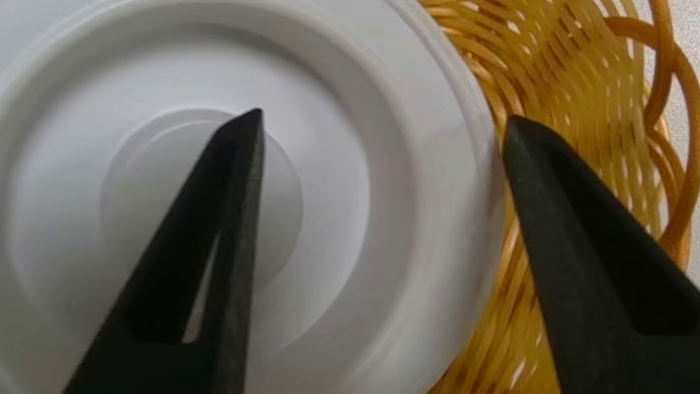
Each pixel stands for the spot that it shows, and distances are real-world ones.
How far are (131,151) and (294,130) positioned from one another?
0.04 meters

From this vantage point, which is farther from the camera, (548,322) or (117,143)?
(117,143)

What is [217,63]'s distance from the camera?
0.16 meters

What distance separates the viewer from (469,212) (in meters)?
0.16

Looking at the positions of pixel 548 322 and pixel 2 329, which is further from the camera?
pixel 2 329

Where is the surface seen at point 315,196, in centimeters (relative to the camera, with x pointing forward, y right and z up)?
(16.5, -0.8, 0.0)

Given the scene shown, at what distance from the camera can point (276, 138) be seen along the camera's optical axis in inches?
6.46

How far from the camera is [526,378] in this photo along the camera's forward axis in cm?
14.9

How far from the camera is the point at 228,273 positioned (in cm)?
11.3

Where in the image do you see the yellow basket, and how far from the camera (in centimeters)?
(565, 66), 14.8 centimeters

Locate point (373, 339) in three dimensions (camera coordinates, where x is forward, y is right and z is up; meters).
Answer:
(0.163, 0.005, -0.033)

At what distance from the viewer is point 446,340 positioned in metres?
0.16

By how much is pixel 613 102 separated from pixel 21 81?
12.8cm

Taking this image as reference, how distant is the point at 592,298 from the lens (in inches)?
4.30

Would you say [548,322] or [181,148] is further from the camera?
[181,148]

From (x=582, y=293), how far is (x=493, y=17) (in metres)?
0.07

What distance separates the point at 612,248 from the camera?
11.9 centimetres
